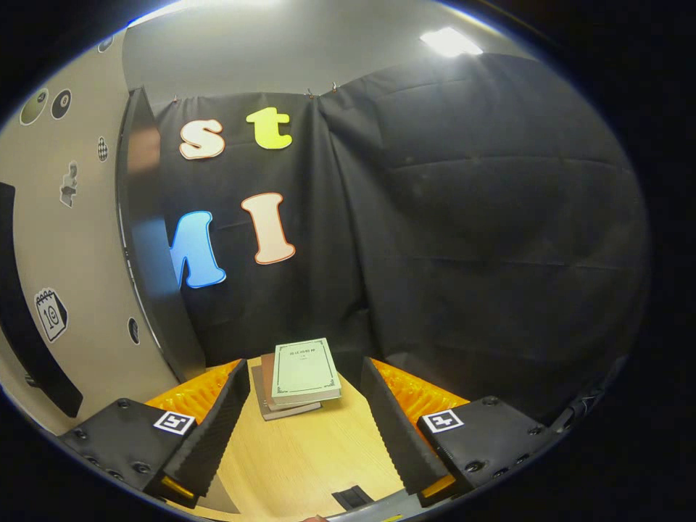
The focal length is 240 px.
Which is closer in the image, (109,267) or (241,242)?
(109,267)

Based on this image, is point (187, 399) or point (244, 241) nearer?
point (187, 399)

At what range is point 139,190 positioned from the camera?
10.75 inches

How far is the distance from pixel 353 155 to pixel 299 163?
218mm

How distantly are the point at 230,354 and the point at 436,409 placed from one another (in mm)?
812

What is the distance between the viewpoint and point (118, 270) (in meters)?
0.196

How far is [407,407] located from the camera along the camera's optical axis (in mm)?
86

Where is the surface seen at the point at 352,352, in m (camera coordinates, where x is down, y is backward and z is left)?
(0.417, -0.867, -0.032)

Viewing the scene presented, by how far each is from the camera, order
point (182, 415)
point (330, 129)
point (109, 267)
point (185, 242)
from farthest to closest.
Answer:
point (330, 129) > point (185, 242) > point (109, 267) > point (182, 415)

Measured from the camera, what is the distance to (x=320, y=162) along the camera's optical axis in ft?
2.734

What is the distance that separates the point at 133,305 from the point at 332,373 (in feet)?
1.422

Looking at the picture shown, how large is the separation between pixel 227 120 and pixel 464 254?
1018 millimetres

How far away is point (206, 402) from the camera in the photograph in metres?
0.075

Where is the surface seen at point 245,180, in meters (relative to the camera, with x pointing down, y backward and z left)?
(-0.340, -0.733, 0.360)

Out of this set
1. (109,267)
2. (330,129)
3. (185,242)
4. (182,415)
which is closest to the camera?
(182,415)

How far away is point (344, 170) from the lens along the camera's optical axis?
795 mm

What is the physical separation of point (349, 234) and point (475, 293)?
49.0 cm

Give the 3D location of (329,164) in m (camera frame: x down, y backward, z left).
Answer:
(-0.432, -0.836, 0.058)

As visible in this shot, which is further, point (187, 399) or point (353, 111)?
point (353, 111)

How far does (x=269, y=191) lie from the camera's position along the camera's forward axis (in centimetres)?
77.7

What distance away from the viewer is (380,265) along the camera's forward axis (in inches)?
30.33

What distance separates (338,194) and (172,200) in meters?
0.601

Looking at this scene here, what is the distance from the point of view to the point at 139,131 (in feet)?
0.764
